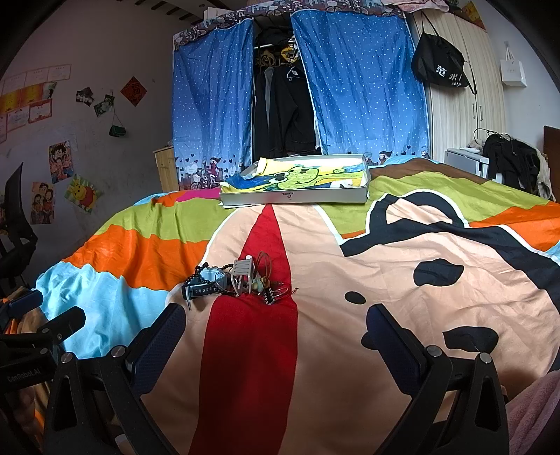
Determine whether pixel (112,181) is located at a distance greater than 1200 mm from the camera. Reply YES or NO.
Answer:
YES.
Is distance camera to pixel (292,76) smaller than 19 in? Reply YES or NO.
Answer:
NO.
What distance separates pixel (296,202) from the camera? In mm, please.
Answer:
Around 452 mm.
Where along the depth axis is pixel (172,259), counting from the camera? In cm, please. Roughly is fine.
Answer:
I'd say 40 cm.
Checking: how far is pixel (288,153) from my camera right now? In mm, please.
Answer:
It's 1246 mm away.
